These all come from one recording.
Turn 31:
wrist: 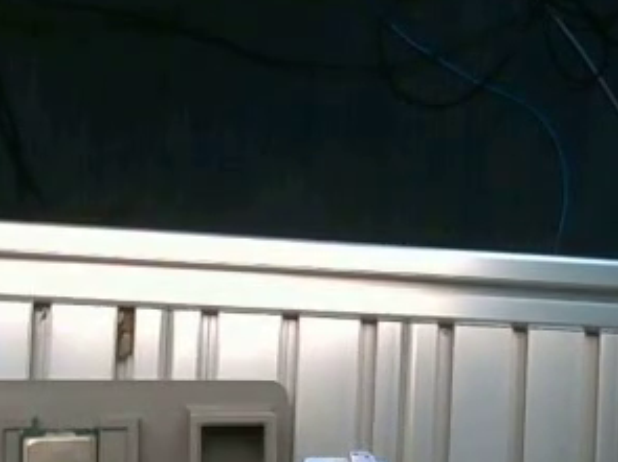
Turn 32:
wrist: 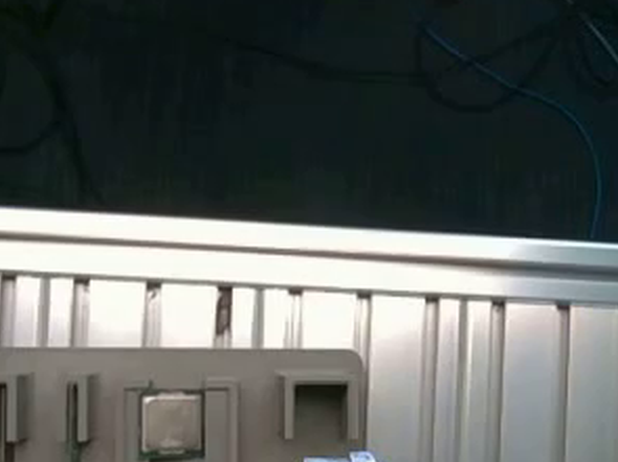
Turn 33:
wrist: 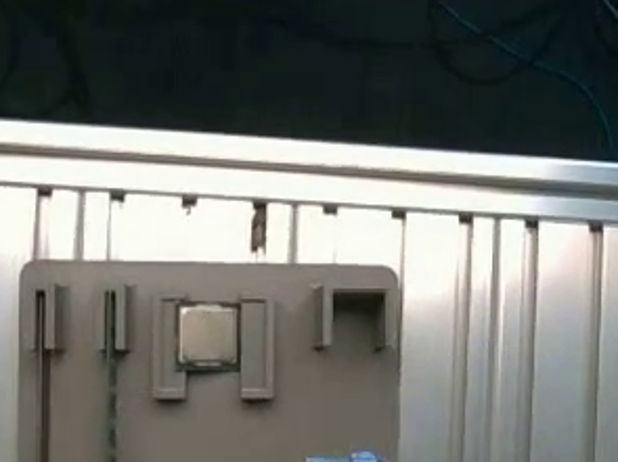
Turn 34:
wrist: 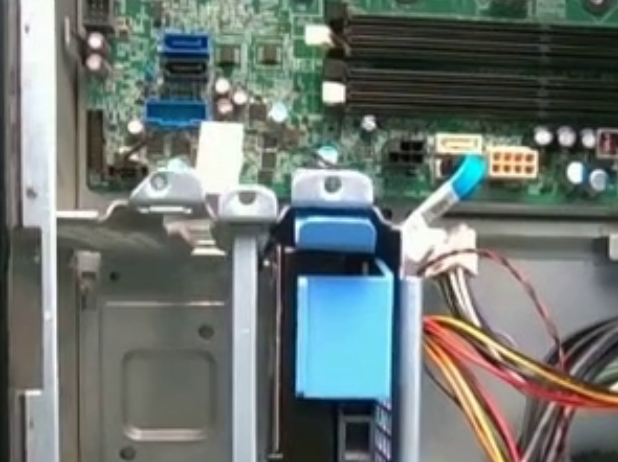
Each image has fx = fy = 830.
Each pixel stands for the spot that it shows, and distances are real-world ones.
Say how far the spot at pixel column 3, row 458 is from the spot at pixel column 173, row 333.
About 0.2 m.
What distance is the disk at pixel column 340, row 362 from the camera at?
About 0.2 m.
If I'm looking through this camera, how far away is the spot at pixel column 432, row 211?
About 0.3 m.
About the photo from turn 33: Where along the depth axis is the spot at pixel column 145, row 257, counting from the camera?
About 0.5 m.
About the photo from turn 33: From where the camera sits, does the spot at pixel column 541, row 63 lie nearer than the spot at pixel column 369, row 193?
No.
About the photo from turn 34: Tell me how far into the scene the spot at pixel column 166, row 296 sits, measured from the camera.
About 0.3 m.
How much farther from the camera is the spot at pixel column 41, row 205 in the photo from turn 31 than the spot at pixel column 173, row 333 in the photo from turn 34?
0.9 m.
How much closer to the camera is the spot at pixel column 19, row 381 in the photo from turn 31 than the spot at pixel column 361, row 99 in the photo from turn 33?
1.0 m.
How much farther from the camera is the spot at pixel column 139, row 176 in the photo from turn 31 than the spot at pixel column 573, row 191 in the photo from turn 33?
0.8 m.
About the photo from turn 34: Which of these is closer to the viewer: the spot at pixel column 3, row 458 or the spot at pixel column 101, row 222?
The spot at pixel column 3, row 458.
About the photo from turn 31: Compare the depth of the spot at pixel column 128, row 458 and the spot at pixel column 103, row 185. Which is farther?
The spot at pixel column 103, row 185.
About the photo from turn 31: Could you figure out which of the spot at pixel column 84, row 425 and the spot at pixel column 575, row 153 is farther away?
The spot at pixel column 575, row 153.
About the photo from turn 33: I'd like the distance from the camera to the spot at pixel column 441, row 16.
About 1.4 m.
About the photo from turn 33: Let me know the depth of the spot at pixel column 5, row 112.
About 1.3 m.
